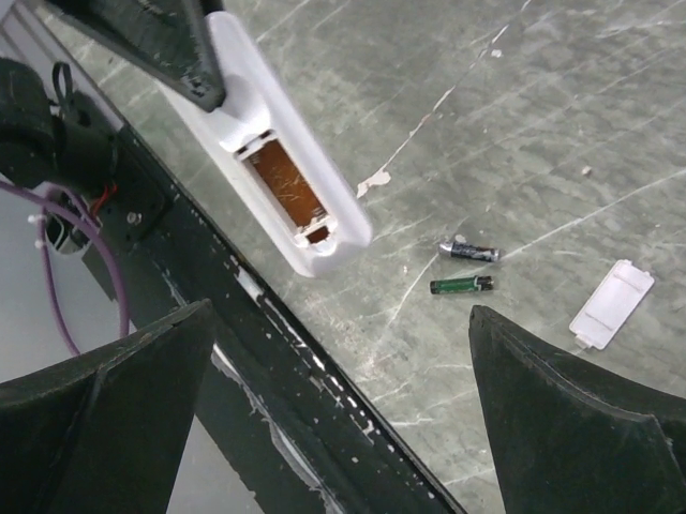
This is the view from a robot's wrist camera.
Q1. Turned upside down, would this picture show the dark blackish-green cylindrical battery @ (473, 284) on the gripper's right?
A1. no

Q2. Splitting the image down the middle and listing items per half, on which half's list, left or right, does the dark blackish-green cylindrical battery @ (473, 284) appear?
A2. right

